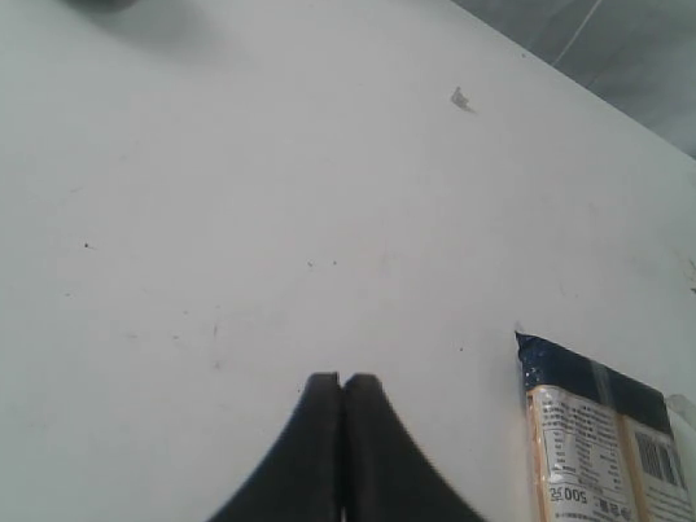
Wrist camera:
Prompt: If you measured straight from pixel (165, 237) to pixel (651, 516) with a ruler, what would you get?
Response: 25.0 cm

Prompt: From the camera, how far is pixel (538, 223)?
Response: 45.7 cm

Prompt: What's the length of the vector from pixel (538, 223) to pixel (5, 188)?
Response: 33.8 cm

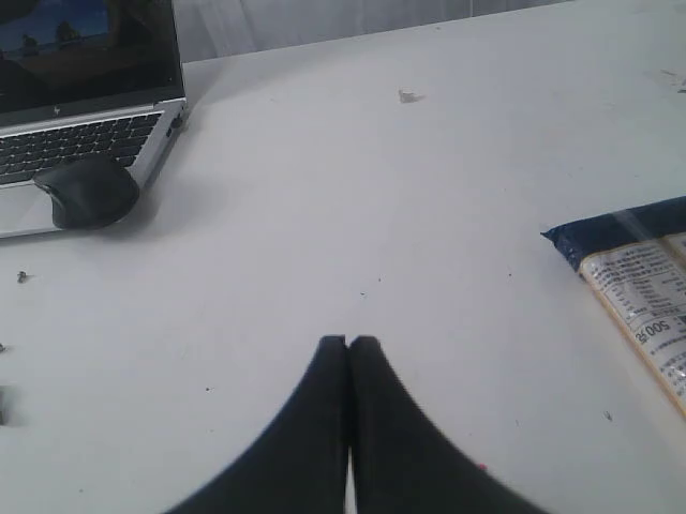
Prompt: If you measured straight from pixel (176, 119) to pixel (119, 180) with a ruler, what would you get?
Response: 14.7 cm

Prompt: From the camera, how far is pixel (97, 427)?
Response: 28.2 cm

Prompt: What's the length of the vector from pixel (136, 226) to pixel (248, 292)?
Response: 14.4 cm

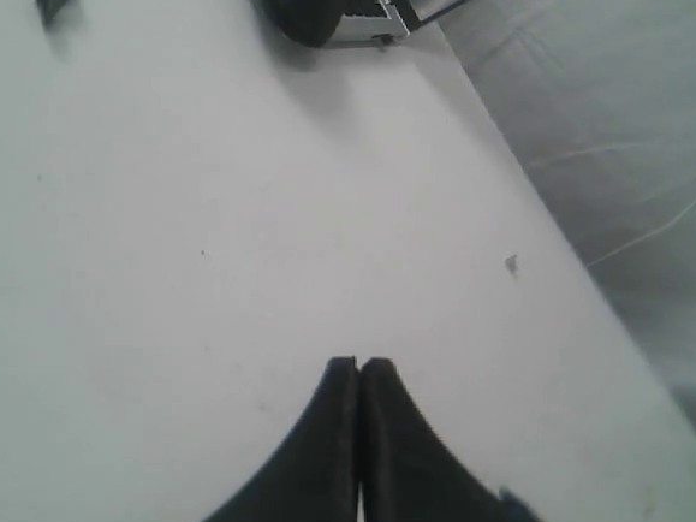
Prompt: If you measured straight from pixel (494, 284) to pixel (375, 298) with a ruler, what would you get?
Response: 17.8 cm

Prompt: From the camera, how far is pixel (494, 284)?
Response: 51.0 cm

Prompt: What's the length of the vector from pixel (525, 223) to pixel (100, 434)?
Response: 52.3 cm

